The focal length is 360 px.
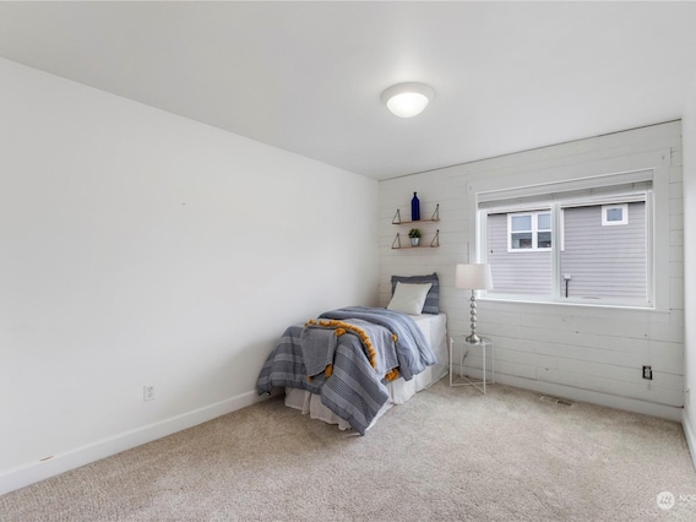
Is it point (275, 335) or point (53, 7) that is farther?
point (275, 335)

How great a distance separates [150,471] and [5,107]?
2291 mm

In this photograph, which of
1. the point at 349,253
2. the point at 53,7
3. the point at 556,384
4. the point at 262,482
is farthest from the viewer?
the point at 349,253

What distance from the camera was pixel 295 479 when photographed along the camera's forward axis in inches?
84.3

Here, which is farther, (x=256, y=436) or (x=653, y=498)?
(x=256, y=436)

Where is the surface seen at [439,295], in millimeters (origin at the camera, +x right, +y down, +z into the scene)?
(1079, 412, 4200)

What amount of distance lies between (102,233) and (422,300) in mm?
3018

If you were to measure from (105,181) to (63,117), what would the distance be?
43cm

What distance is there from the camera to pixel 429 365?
343cm

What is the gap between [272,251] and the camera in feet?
11.5

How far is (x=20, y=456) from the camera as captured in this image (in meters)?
2.11

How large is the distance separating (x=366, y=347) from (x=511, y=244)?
2.09m

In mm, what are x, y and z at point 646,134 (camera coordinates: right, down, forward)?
(2498, -1060, 2947)

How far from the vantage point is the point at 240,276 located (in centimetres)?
321

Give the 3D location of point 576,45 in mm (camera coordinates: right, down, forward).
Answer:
(1219, -1145, 1885)

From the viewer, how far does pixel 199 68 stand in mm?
2159

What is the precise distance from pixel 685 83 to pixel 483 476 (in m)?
2.79

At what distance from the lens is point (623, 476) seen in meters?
2.12

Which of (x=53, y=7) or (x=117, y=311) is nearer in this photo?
(x=53, y=7)

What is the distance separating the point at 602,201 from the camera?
3284mm

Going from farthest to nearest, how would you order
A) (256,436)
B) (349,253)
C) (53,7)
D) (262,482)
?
1. (349,253)
2. (256,436)
3. (262,482)
4. (53,7)

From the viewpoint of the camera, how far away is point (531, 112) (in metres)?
2.68

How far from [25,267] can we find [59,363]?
0.61 m
